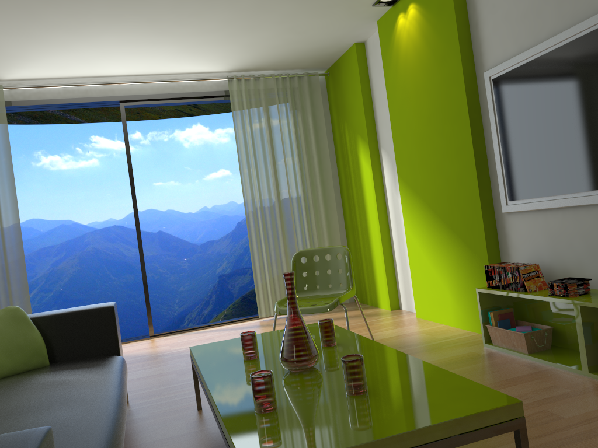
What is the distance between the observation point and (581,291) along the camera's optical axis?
2.70 meters

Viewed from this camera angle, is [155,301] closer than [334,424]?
No

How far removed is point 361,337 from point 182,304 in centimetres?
936

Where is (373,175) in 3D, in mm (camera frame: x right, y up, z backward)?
(724, 474, -5035)

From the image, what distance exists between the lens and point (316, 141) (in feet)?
18.6

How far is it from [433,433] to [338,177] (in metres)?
4.62

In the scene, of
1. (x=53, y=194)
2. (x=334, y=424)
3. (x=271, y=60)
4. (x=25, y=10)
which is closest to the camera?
(x=334, y=424)

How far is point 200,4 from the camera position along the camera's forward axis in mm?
3786

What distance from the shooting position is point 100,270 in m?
10.8

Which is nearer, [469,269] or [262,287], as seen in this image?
[469,269]

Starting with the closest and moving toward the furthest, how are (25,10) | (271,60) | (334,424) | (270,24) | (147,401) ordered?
(334,424)
(147,401)
(25,10)
(270,24)
(271,60)

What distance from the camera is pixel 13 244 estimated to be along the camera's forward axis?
480 cm

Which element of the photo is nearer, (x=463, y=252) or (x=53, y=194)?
(x=463, y=252)

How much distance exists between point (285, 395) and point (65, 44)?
364 centimetres

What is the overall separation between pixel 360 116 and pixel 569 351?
9.75 feet

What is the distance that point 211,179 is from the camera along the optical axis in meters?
11.6

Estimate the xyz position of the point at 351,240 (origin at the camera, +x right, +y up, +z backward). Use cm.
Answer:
(58, -18, -576)

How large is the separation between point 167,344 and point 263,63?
2937 millimetres

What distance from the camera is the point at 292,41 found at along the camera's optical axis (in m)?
4.79

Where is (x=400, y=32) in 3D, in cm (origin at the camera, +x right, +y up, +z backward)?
(82, 156, -421)

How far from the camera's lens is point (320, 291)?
3711 mm

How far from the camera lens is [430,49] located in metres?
3.83

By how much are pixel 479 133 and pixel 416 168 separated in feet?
2.56
